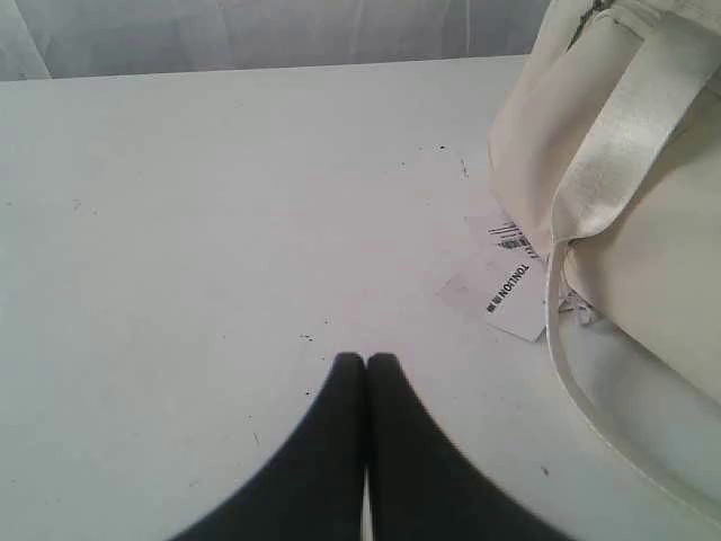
For alignment with the white paper label at <513, 287>, the direction of travel is right.
The scene depth at the duffel bag at <653, 306> is twenty-seven centimetres.
Relative to my fingers, the duffel bag at <653, 306> is on my right.
